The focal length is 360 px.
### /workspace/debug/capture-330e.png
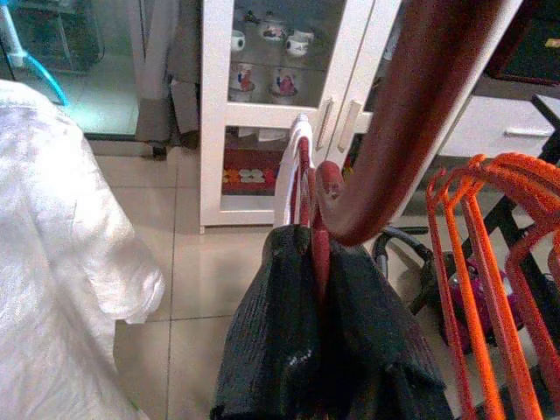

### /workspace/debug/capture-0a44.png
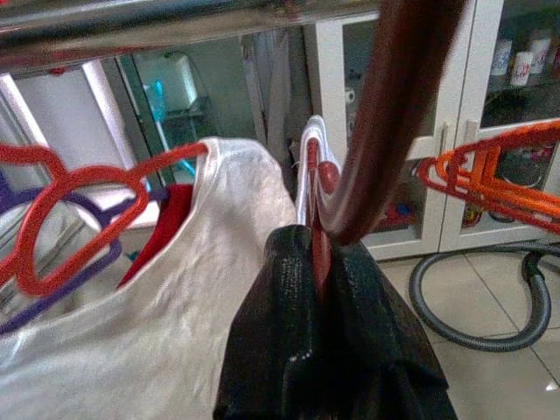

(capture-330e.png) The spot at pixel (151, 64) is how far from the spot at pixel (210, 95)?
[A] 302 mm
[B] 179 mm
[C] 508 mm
[A]
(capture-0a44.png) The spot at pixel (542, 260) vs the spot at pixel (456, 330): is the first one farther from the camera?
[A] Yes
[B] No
[A]
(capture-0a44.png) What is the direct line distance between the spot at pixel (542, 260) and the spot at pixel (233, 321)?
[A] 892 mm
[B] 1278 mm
[B]
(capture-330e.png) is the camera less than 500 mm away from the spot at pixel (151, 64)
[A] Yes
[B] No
[B]
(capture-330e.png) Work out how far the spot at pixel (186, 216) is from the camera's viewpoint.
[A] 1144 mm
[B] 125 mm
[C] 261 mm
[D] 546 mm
[A]
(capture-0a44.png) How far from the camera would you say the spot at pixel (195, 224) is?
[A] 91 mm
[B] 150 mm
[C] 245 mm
[C]
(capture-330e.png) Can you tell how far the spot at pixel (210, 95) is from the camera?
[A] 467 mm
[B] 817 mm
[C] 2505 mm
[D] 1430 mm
[B]
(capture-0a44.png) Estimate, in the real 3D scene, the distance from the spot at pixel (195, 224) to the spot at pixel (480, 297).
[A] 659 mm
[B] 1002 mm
[B]
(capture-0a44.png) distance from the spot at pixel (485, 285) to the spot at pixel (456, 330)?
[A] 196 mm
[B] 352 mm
[A]
